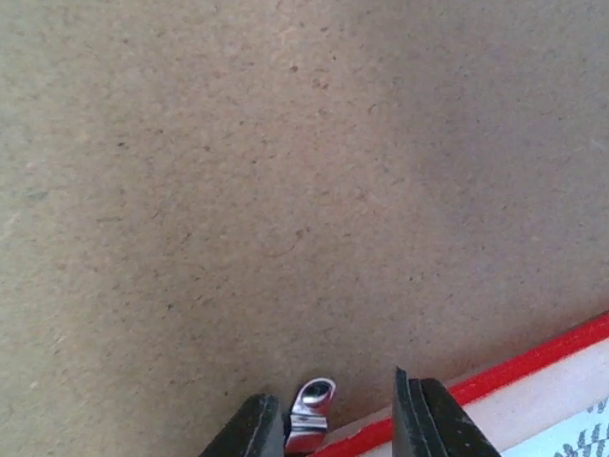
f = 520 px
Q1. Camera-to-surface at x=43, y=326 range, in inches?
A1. 3.1 in

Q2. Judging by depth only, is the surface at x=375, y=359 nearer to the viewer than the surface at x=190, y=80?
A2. no

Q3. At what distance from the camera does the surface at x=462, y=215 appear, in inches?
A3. 3.9 in

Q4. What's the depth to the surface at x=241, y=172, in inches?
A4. 3.3 in

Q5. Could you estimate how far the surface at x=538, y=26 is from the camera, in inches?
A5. 3.7 in

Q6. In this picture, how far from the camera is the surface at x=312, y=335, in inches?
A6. 3.8 in

